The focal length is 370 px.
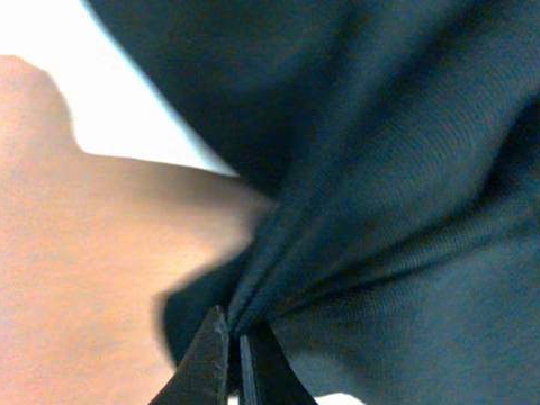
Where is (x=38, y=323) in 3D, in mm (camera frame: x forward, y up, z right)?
(198, -70, -133)

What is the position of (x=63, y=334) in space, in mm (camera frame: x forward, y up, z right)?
(196, -75, -117)

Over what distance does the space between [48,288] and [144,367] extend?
2.81 inches

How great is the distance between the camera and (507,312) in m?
0.164

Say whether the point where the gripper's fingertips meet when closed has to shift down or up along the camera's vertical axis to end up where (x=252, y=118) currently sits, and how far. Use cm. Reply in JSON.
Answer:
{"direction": "up", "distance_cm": 7.5}

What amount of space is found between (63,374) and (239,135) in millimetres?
166

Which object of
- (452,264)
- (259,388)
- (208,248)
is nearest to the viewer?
(259,388)

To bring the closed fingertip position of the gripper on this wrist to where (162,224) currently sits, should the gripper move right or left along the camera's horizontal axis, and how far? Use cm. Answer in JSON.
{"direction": "left", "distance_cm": 4.7}

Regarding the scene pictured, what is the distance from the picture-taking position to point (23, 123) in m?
0.199

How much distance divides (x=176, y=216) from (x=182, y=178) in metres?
0.020

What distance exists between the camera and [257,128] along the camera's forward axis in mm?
175

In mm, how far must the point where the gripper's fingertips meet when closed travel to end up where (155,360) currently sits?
117

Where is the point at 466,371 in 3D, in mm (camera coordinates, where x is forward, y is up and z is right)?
(167, -74, 85)

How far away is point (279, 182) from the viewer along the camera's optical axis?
0.574ft

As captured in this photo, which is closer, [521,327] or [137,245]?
[521,327]

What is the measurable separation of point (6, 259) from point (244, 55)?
0.179 m

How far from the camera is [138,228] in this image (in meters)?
0.189

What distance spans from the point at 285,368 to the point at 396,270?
0.107 m

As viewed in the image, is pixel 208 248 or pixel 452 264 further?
pixel 208 248

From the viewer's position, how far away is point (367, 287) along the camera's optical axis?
0.161m

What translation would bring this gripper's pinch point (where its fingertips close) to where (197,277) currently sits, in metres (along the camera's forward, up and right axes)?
(0.089, -0.004, -0.028)

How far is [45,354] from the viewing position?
0.648 feet

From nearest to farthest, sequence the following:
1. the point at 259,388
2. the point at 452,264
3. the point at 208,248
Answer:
the point at 259,388
the point at 452,264
the point at 208,248

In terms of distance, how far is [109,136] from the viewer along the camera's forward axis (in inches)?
7.50

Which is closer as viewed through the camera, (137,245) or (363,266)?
(363,266)

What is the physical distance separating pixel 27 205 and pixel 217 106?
0.415 feet

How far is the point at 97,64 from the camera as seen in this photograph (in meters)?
0.188
